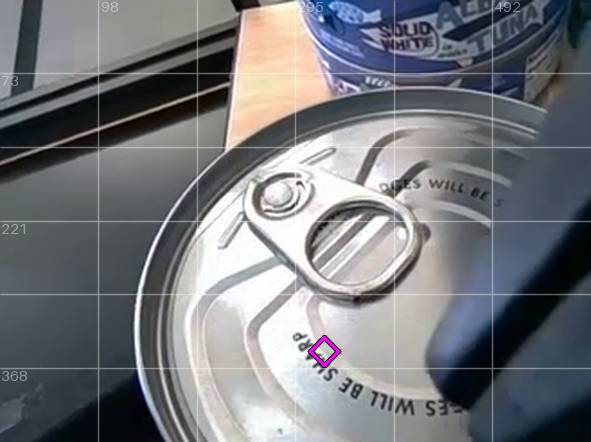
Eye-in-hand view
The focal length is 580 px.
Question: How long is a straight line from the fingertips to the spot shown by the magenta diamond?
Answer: 2.5 centimeters

